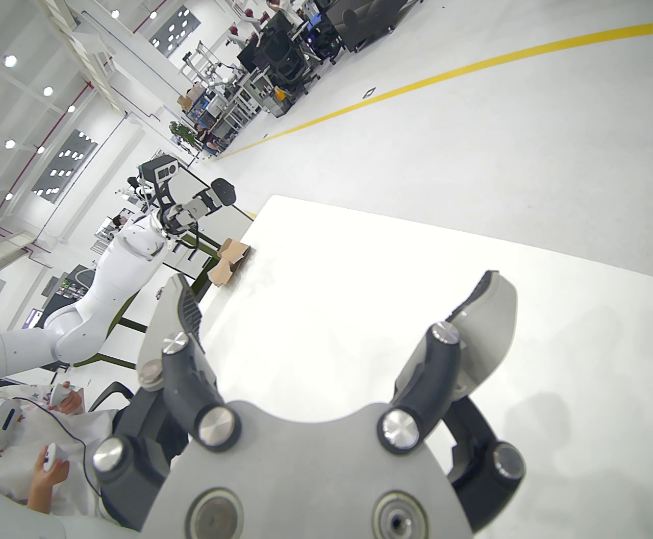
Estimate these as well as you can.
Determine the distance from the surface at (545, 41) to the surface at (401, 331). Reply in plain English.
Between the surface at (545, 41) and the surface at (401, 331), the distance is 1909 millimetres.
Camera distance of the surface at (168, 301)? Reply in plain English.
Looking through the camera, the surface at (168, 301) is about 93 millimetres away.
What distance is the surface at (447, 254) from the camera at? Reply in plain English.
From where the picture was taken, the surface at (447, 254) is about 309 millimetres away.
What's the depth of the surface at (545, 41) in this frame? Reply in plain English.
The surface at (545, 41) appears at a camera distance of 1191 millimetres.
